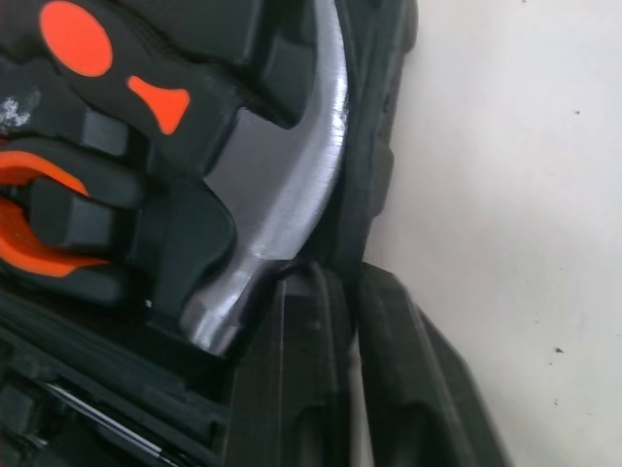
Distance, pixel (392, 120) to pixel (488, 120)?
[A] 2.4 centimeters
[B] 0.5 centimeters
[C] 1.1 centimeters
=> [A]
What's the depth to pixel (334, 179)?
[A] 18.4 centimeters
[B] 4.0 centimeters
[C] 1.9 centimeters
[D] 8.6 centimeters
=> [D]
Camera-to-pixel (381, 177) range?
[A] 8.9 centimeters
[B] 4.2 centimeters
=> [A]
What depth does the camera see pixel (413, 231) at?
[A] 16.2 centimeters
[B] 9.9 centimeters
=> [B]
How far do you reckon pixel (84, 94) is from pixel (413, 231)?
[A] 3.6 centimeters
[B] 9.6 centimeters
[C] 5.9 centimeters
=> [B]
